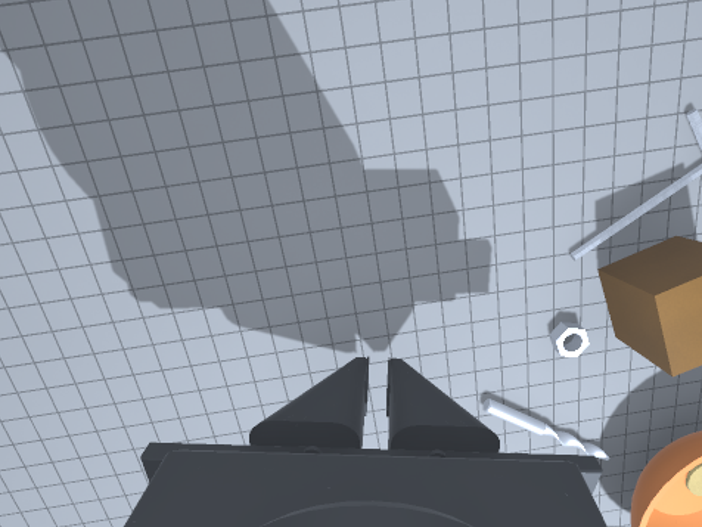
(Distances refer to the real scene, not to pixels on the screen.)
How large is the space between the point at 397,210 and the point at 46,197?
0.125 metres

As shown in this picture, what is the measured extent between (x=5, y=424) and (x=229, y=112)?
0.161 m

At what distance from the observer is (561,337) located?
0.514ft

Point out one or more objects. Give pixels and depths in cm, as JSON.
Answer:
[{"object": "nut", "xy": [574, 344], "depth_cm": 16.1}, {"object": "block", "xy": [683, 303], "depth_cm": 12.4}, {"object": "hex key", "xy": [667, 192], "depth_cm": 14.5}]

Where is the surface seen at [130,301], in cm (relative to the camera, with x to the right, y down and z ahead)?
(-8.5, 1.6, 16.5)

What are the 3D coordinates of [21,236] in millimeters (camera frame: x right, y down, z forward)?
(-118, -9, 160)

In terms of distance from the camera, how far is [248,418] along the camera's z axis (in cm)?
17.7

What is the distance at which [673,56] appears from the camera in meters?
0.137

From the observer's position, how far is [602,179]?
148 mm

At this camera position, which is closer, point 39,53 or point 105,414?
point 39,53

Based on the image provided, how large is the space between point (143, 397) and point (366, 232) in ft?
0.385

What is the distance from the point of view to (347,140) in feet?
0.485

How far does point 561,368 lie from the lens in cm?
16.8

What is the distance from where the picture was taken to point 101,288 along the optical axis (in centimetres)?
16.4

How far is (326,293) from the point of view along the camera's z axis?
0.162m

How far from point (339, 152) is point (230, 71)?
0.143 ft
